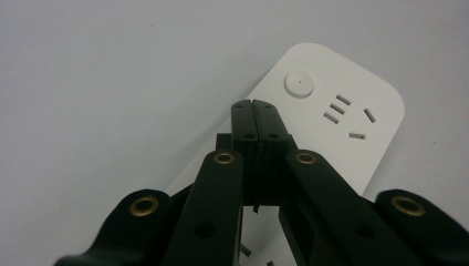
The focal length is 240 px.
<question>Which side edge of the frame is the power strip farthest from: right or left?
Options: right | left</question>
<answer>left</answer>
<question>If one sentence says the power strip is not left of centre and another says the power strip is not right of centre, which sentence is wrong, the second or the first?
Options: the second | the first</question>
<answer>the second</answer>
